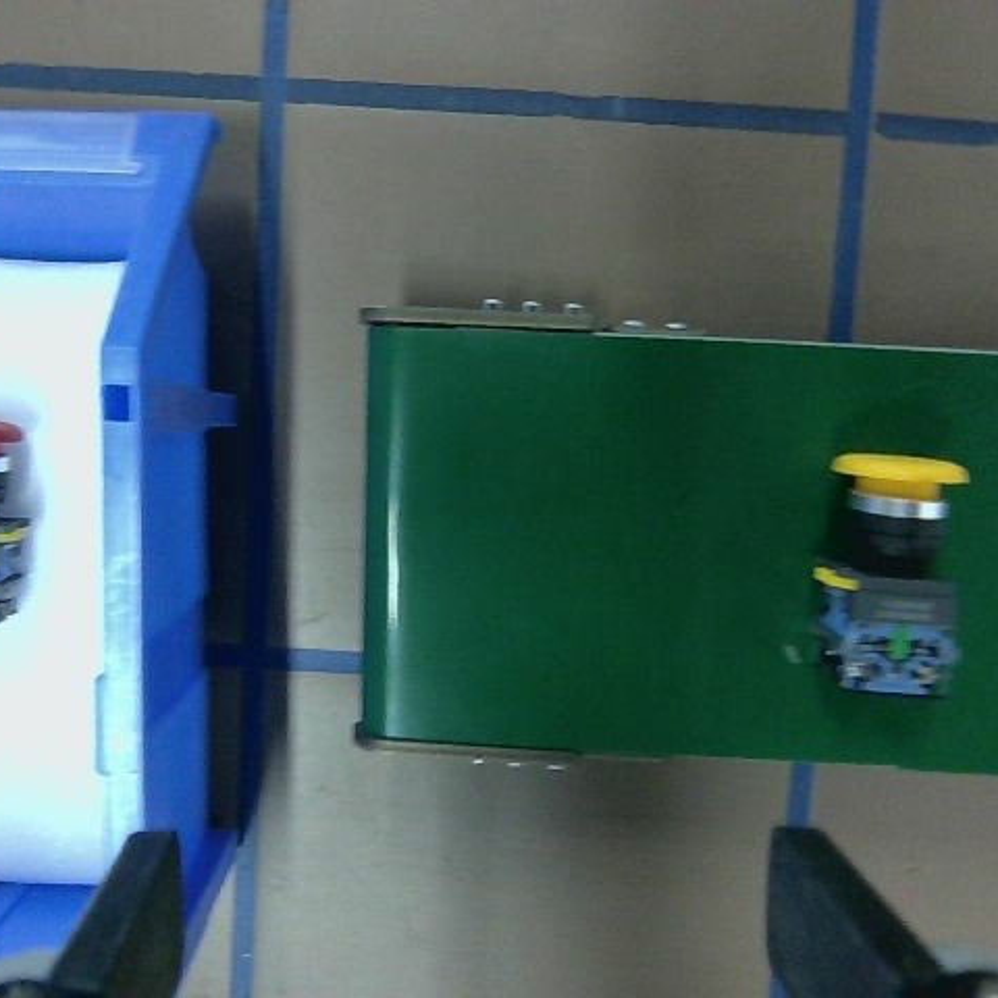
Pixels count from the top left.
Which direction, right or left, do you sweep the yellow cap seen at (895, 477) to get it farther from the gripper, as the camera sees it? right
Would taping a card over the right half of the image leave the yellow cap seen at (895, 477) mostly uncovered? no
